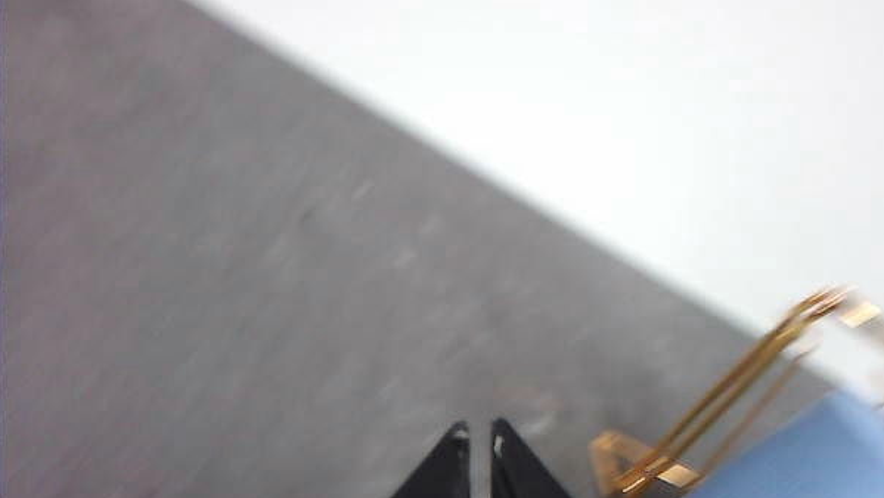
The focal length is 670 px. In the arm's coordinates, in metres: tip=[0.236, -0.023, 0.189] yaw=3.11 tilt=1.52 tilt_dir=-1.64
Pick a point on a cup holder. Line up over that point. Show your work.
Cup holder: pixel (737, 384)
Going straight down, the gripper lands: below the image
Gap right in the image: about 0.182 m
Gap up in the image: about 0.212 m
Image right, in the arm's axes = (cos(yaw), sin(yaw)) = (cos(3.11), sin(3.11)) = (-1.000, 0.032)
Image up, in the arm's axes = (-sin(yaw), cos(yaw)) = (-0.032, -1.000)
Move = gap right * image right + gap up * image up = 0.182 * (-1.000, 0.032) + 0.212 * (-0.032, -1.000) = (-0.189, -0.206) m
Goal = tip + move = (0.236, -0.023) + (-0.189, -0.206) = (0.047, -0.229) m
Length of the move = sqrt((-0.189)^2 + (-0.206)^2) = 0.280 m
Lined up before the move (within 0.02 m)? 0.280 >= 0.02, so no
